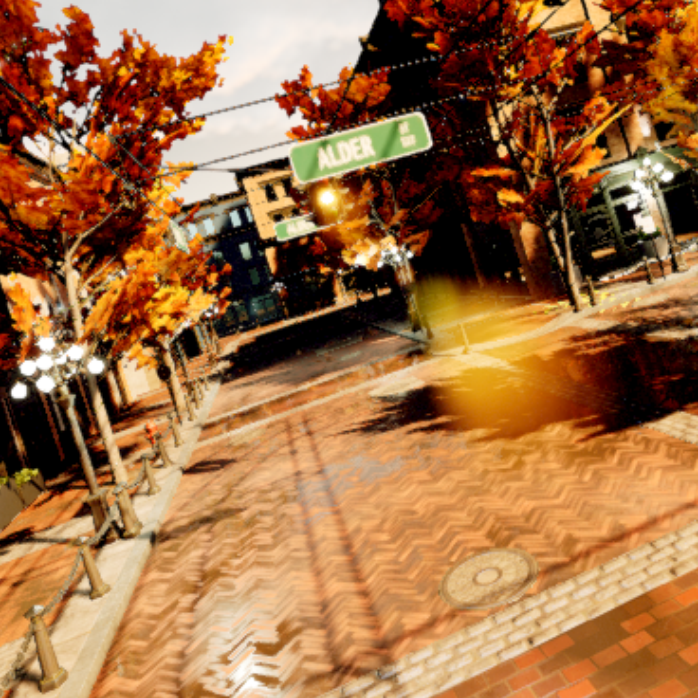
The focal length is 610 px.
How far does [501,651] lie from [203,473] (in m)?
9.98

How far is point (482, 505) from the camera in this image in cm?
815

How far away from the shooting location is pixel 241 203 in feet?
225

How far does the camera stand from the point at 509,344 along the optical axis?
1666cm

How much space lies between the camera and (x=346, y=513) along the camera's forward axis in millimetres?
9455

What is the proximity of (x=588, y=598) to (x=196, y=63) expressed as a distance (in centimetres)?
1423

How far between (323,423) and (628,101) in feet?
47.9

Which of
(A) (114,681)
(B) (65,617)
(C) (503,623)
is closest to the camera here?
(C) (503,623)

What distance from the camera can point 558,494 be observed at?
7.73 m

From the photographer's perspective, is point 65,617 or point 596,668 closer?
point 596,668

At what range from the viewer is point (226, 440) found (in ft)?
55.1

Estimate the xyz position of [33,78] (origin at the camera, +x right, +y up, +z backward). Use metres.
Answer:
(-7.16, 6.20, -13.51)

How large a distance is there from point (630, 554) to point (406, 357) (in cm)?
1401

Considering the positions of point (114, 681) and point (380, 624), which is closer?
point (380, 624)

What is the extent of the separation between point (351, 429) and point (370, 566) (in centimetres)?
616

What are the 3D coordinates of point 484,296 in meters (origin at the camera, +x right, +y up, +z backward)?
(6.19, 2.47, -27.02)

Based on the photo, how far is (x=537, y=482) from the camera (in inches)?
323

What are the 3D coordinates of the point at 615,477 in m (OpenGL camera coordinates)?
(3.31, -1.53, -7.62)

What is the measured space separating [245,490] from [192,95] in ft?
32.9

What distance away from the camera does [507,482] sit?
28.0ft

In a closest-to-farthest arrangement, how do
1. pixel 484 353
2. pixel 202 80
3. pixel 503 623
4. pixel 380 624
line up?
pixel 503 623
pixel 380 624
pixel 202 80
pixel 484 353

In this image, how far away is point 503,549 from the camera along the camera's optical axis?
6.96 m

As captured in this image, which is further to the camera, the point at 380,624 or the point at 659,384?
the point at 659,384
